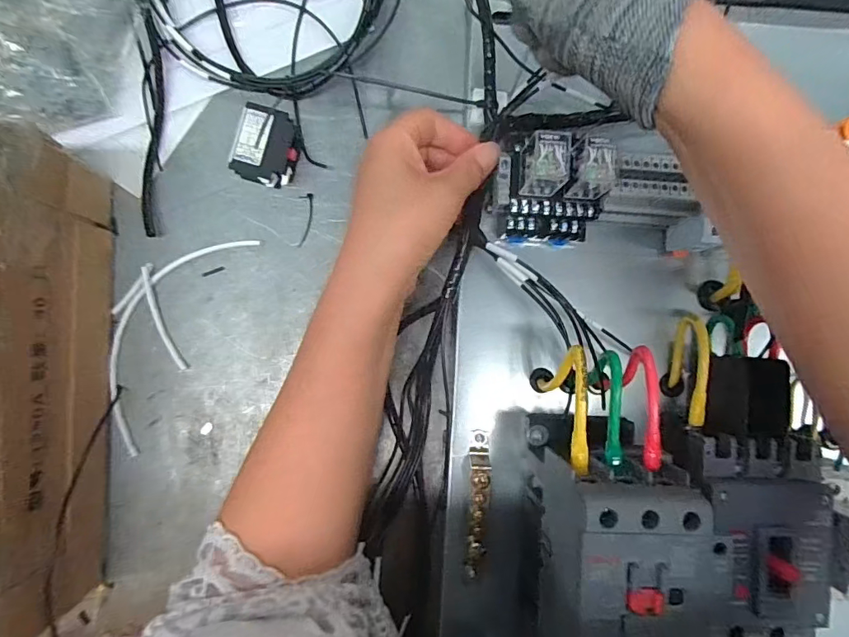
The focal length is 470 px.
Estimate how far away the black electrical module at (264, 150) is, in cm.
32.6
